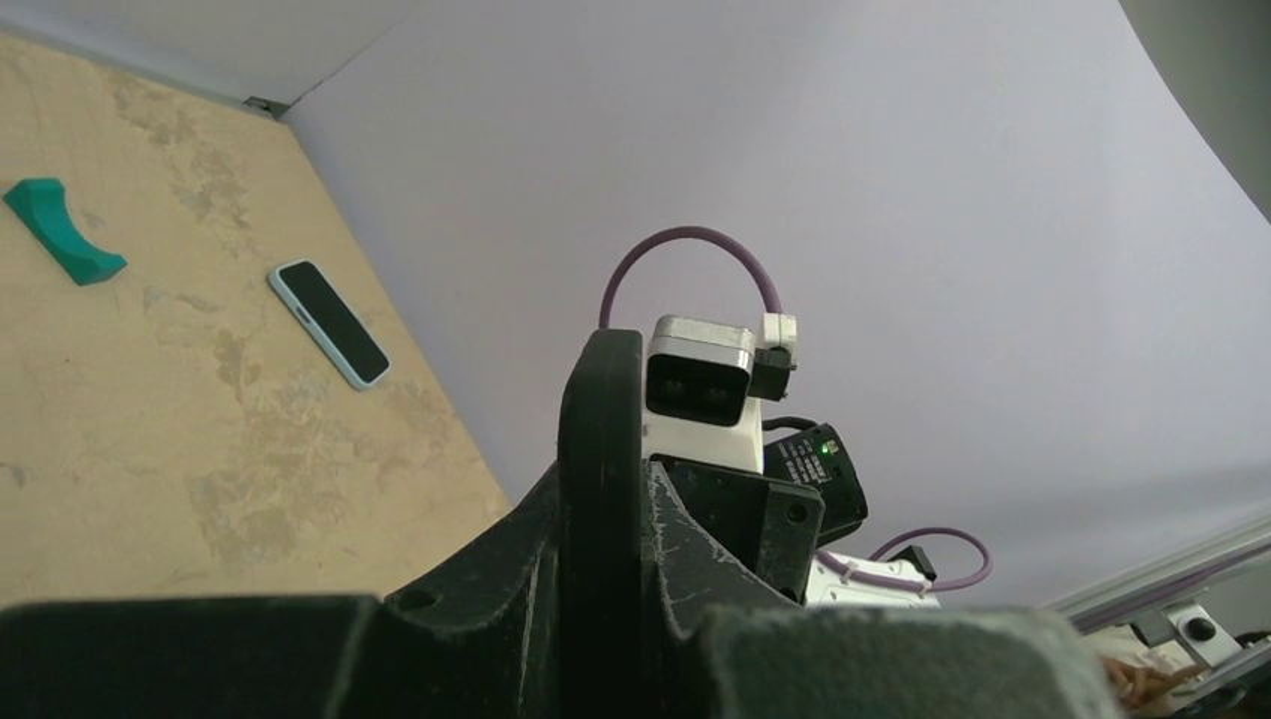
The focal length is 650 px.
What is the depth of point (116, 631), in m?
0.032
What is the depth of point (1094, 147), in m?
0.703
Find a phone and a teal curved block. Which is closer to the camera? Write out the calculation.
Phone: pixel (315, 303), depth ≈ 67.7 cm
Teal curved block: pixel (38, 195), depth ≈ 45.1 cm
Compare the depths: 45.1 < 67.7
Closer to the camera: teal curved block
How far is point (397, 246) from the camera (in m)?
0.856
